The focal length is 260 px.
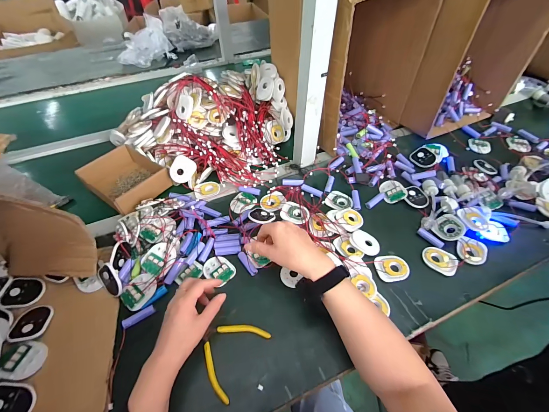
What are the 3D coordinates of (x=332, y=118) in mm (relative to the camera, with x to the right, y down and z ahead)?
(134, -202, 607)

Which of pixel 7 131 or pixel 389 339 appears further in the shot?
pixel 7 131

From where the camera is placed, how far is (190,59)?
97.8 centimetres

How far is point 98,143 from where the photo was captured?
745 mm

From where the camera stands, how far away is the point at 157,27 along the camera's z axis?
3.614 feet

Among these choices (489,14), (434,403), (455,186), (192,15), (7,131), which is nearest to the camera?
(434,403)

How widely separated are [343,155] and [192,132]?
1.222 ft

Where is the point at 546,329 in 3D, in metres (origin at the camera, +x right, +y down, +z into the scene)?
(1.025, 0.464, 0.994)

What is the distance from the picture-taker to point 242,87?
67.6cm

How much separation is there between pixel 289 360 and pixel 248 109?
55.2 centimetres

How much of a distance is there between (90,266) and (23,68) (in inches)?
44.67

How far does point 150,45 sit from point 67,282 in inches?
38.32

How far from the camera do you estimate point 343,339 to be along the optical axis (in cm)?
37.7

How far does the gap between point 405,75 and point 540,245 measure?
0.478 m

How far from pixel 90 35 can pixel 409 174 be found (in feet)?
7.846

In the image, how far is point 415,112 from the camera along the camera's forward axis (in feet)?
2.261

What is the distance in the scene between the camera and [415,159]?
659mm

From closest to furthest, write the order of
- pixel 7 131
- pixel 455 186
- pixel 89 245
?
pixel 89 245
pixel 455 186
pixel 7 131

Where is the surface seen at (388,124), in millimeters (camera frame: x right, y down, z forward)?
(332, -237, 767)

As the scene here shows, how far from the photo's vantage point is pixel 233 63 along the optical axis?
106.5cm

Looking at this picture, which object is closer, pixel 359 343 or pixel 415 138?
pixel 359 343

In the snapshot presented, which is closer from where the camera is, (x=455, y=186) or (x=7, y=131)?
(x=455, y=186)

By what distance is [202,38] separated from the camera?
1110 millimetres
